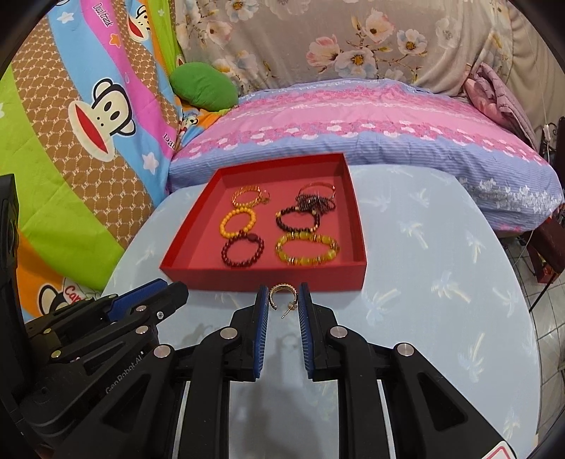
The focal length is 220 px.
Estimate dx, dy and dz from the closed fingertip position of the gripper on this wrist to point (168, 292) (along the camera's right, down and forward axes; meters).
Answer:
(-0.077, 0.000, -0.001)

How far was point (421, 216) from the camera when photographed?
27.6 centimetres

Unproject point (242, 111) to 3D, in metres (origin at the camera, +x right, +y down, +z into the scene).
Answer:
(-0.168, -0.519, 0.782)

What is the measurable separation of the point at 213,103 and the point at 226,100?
7.5cm

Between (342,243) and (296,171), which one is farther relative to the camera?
(296,171)

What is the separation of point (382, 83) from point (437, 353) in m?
1.11

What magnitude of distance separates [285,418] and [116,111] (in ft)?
2.09

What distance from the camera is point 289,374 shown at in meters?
0.18

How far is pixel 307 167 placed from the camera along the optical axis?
381 millimetres

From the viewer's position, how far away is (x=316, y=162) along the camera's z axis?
1.216 feet

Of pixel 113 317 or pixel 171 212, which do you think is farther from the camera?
pixel 171 212

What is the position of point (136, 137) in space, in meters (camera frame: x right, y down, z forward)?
(-0.362, -0.246, 0.407)

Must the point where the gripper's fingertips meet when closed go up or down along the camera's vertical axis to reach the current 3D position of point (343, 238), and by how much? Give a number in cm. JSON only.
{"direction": "up", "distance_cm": 3.6}

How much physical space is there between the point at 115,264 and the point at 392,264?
1.605 feet

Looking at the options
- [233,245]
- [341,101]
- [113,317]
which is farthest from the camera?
[341,101]

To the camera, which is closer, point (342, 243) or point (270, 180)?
point (342, 243)

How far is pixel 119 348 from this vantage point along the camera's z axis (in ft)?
0.20

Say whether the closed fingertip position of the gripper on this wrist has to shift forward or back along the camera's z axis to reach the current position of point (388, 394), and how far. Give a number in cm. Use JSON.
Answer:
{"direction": "back", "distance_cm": 7.3}

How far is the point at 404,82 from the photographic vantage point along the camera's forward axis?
0.82 metres

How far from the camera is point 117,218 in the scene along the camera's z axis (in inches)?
14.18

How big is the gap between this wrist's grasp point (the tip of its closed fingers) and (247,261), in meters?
0.16

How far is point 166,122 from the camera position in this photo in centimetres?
54.8

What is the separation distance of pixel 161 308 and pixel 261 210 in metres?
0.26

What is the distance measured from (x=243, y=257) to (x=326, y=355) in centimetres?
23.6

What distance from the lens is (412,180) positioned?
0.34 m

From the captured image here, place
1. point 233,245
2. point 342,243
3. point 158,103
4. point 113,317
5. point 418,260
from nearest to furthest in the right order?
point 113,317, point 418,260, point 342,243, point 233,245, point 158,103

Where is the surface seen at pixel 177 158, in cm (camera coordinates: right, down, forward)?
(-31.0, -22.9, 55.3)
